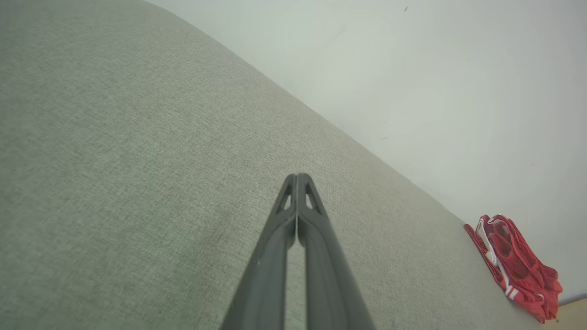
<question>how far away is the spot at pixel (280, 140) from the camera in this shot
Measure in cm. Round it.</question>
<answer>Approximately 28 cm.</answer>
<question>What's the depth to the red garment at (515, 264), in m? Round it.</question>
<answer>Approximately 0.41 m.</answer>
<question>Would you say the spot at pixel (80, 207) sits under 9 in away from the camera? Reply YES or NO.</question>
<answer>YES.</answer>
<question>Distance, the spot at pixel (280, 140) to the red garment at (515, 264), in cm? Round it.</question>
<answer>Approximately 51 cm.</answer>
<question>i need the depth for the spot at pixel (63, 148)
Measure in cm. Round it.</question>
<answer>Approximately 14 cm.</answer>
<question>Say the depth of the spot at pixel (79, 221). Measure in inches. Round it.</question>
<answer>Approximately 5 in.</answer>
